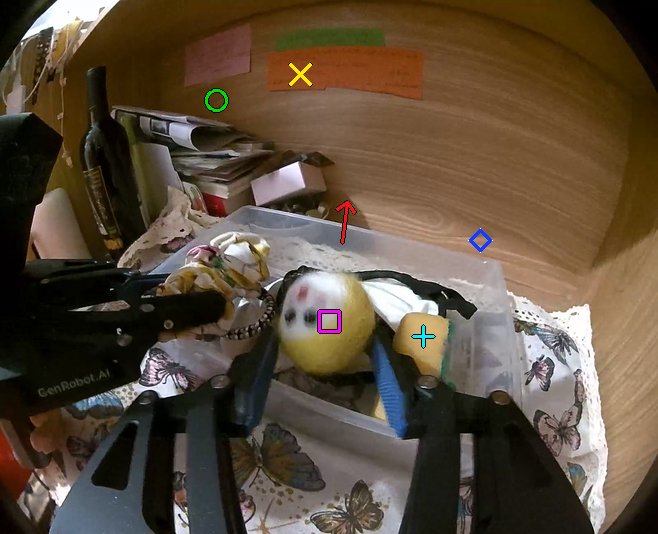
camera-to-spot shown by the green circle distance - 31.6 centimetres
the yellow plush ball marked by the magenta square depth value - 10.3 centimetres
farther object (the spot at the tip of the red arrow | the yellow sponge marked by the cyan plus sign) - the spot at the tip of the red arrow
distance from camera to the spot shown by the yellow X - 25.8 centimetres
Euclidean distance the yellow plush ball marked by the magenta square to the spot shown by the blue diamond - 29.2 centimetres
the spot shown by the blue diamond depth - 29.4 centimetres
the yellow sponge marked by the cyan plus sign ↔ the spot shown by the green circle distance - 42.9 centimetres
